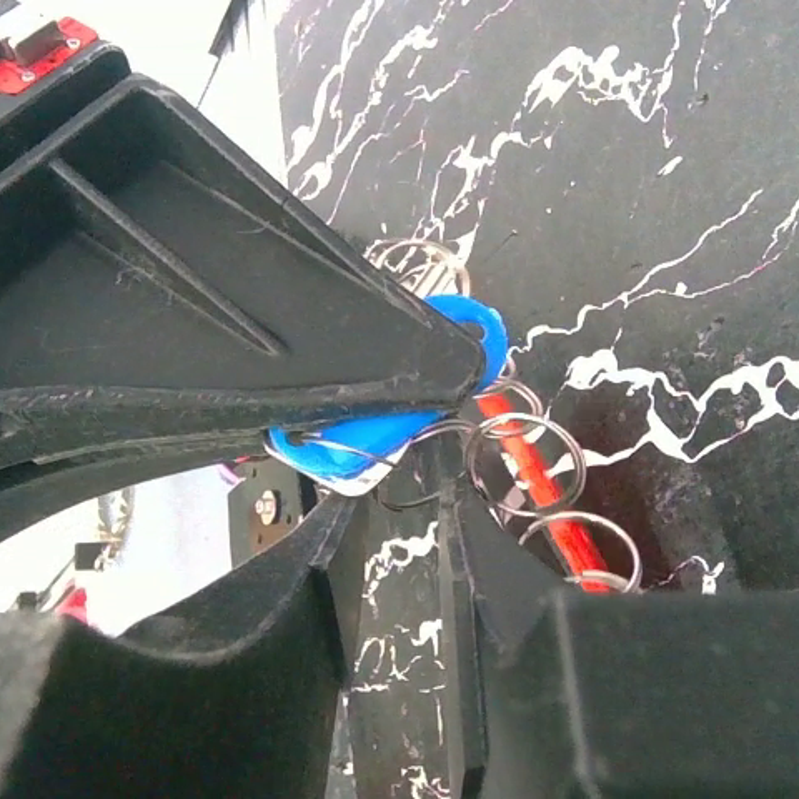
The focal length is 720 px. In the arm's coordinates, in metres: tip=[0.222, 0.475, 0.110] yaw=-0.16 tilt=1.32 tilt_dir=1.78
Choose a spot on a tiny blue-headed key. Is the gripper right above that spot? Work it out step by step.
Tiny blue-headed key: at (330, 453)
Where the gripper would land: (399, 492)
Gap right in the picture ≈ 0.015 m, ignoring height (the point only appears left of the landing spot because of the viewpoint)
Gap up in the picture ≈ 0.003 m
Picture right, in the arm's axes = (cos(yaw), sin(yaw)) = (cos(-0.16), sin(-0.16)) = (0.987, -0.159)
Picture up, in the arm's axes = (-sin(yaw), cos(yaw)) = (0.159, 0.987)
Move = gap right × picture right + gap up × picture up = 0.015 × (0.987, -0.159) + 0.003 × (0.159, 0.987) = (0.015, 0.001) m
New position = tip + move = (0.222, 0.475) + (0.015, 0.001) = (0.237, 0.476) m
Distance to move = √(0.015² + 0.001²) = 0.015 m
Lined up (within 0.02 m)? 0.015 < 0.02, so yes
